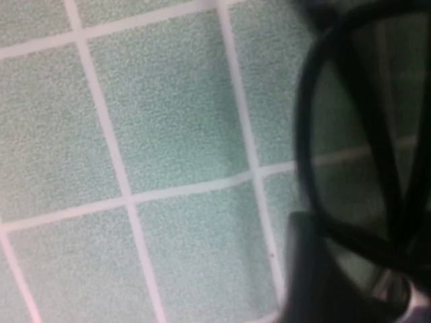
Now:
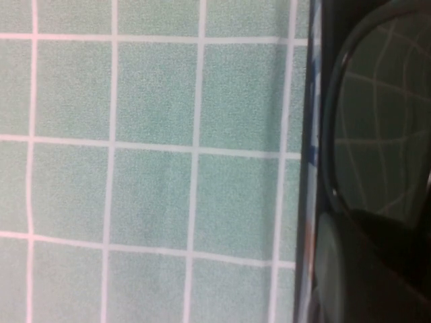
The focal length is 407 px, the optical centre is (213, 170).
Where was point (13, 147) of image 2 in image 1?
out of view
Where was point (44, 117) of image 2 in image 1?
out of view
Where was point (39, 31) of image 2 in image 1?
out of view
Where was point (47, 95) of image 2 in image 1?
out of view
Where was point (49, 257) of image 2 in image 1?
out of view
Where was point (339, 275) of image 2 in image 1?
on the gripper
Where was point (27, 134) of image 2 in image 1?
out of view
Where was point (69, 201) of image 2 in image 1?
out of view
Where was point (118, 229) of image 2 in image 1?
out of view
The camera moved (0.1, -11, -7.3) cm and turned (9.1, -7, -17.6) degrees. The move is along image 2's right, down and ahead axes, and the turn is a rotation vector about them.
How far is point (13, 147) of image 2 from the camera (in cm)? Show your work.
In image 1: out of view, so can't triangulate
Estimated depth ≈ 19.5 cm
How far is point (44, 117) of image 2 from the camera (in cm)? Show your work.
In image 1: out of view, so can't triangulate
Estimated depth ≈ 19.2 cm
